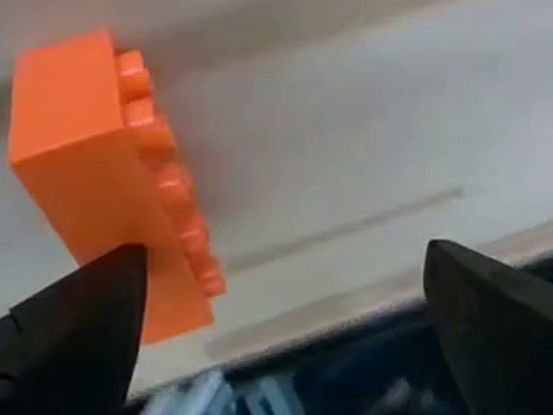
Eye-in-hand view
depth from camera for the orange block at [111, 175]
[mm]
90
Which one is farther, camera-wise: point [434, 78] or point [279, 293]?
point [279, 293]
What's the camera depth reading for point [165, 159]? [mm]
96
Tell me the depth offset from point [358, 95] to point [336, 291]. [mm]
65
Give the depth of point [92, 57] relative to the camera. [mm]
98
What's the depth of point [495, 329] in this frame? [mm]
87
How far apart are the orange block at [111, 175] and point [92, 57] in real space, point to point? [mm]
24
